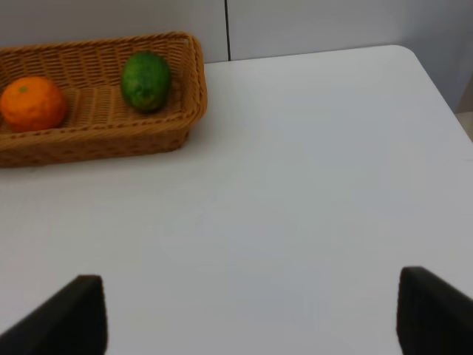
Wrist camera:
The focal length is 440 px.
Is the gripper lined up with the green lime-like fruit to within 4.1 cm?
[a] Yes
[b] No
Answer:
b
The tan basket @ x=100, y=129 within 10 cm of the fingers' ends?
[a] Yes
[b] No
Answer:
b
How far from the tips of my gripper is the orange?
[a] 85 cm
[b] 44 cm
Answer:
b
find the forward offset of the green lime-like fruit from the fingertips along the tool axis
[a] 40 cm
[b] 67 cm
Answer:
a
